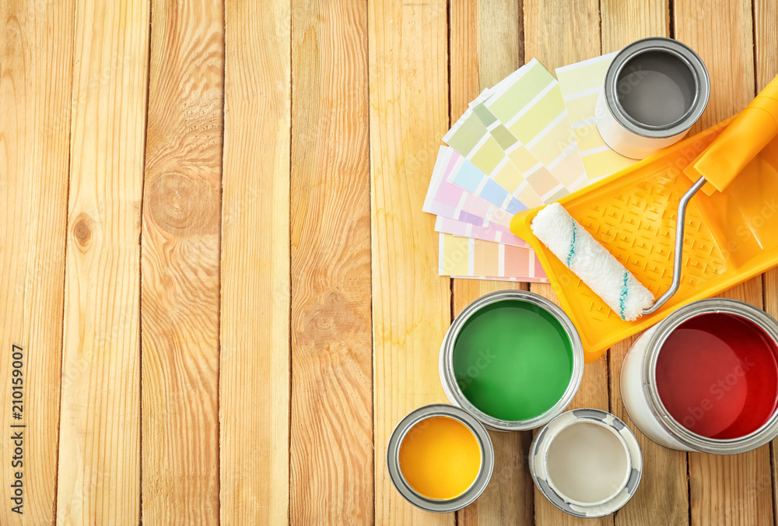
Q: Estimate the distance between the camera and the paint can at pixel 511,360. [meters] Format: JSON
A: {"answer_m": 0.564}
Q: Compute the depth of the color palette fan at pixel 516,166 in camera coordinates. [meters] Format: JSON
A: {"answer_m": 0.613}
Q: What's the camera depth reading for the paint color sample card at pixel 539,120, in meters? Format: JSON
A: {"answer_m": 0.618}
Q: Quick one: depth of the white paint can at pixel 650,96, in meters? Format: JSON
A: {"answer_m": 0.596}
